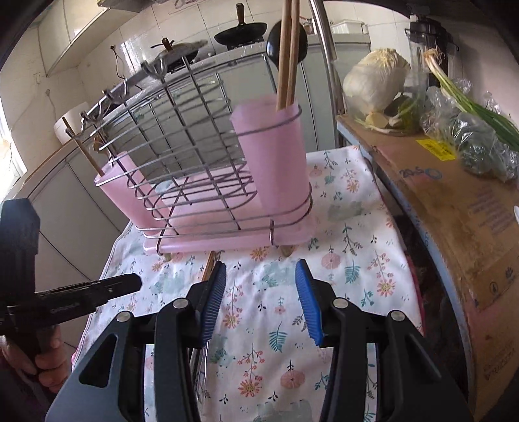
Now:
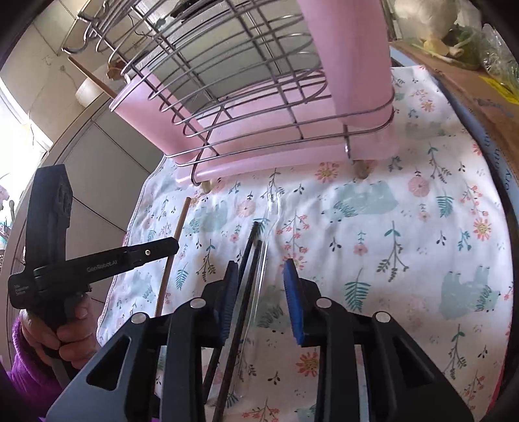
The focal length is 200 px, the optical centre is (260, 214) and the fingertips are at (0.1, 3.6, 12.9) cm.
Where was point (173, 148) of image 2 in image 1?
[143, 223]
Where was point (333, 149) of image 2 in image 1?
[262, 237]
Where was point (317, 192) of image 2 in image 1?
[251, 268]
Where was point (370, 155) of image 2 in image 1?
[290, 241]
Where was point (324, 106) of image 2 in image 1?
[255, 209]
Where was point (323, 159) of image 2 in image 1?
[255, 245]
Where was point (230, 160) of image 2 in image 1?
[187, 240]
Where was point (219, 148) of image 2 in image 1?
[178, 230]
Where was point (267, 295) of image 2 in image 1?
[214, 341]
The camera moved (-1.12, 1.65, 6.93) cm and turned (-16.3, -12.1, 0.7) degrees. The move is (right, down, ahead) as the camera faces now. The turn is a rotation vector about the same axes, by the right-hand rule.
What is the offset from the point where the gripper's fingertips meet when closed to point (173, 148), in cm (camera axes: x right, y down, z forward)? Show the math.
Same point in image 1: (143, 223)
Lens distortion: too large to triangulate
Estimated depth ≈ 21.2 cm
Right of the camera ≈ -10.4 cm
Down from the camera ≈ -7.8 cm
From the fingertips = (right, down, depth) - fingertips = (-10.4, -7.8, 21.2) - (0.1, 3.6, 12.9) = (-10.5, -11.4, 8.3) cm
Is that point where the fingertips would close? no
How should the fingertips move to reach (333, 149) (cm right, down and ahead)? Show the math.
Same point in image 1: (262, 237)
Lens distortion: too large to triangulate
Estimated depth ≈ 15.2 cm
Right of the camera ≈ 6.0 cm
Down from the camera ≈ -5.4 cm
From the fingertips = (right, down, depth) - fingertips = (6.0, -5.4, 15.2) - (0.1, 3.6, 12.9) = (5.9, -9.0, 2.3) cm
Is that point where the fingertips would close? no
